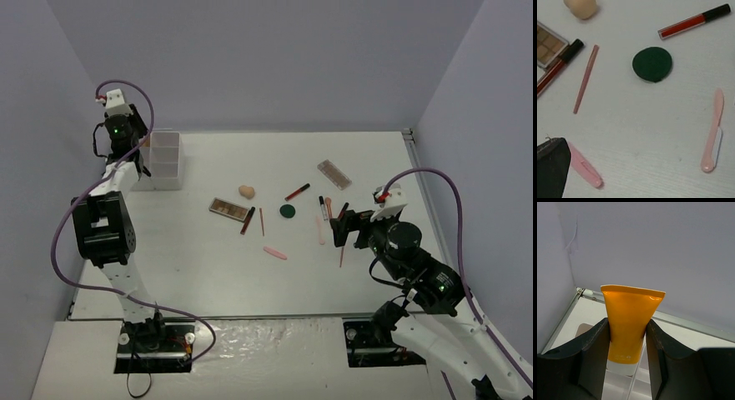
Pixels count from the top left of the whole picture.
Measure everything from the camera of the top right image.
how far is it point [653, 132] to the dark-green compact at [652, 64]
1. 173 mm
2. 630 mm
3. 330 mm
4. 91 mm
4.
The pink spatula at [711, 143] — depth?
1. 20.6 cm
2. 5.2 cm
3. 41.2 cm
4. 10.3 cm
3.
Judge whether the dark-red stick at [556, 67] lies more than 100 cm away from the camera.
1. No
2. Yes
1.
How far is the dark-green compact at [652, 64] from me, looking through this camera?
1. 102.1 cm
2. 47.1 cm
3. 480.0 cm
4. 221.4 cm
2.
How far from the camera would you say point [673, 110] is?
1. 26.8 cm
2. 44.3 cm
2.
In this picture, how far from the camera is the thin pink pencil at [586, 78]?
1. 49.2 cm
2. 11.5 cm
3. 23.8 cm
1.
